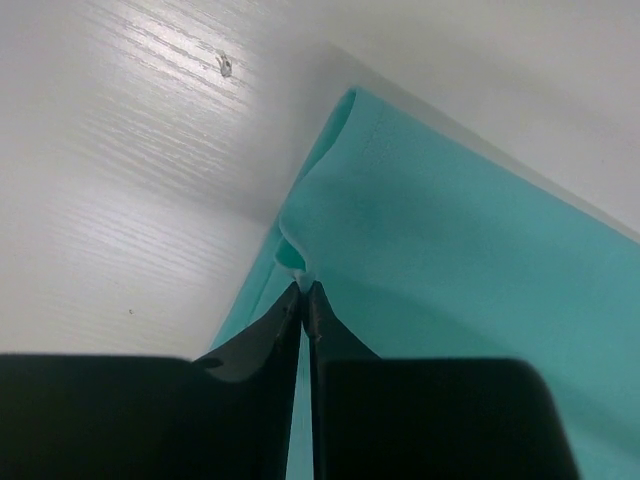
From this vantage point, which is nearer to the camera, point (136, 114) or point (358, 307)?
point (136, 114)

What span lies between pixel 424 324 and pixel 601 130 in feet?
0.384

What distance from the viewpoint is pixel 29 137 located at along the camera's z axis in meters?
0.147

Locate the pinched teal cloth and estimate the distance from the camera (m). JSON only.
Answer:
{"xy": [419, 259], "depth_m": 0.185}

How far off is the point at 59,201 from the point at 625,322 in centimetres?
28.2

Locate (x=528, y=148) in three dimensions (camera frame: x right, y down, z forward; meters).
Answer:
(0.089, -0.041, 0.167)

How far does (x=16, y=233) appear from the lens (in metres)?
0.161

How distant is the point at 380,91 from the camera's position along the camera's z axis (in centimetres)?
15.3

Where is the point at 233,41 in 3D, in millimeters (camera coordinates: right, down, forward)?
(-31, -73, 142)

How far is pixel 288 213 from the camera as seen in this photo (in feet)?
0.551

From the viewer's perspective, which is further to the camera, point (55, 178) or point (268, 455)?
point (55, 178)

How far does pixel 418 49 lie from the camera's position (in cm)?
14.8

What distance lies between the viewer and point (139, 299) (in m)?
0.177

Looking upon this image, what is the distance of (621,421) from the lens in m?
0.238

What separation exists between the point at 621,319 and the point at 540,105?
0.130 m

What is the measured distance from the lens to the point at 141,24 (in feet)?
0.449

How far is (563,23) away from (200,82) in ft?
0.461

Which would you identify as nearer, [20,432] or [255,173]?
[20,432]
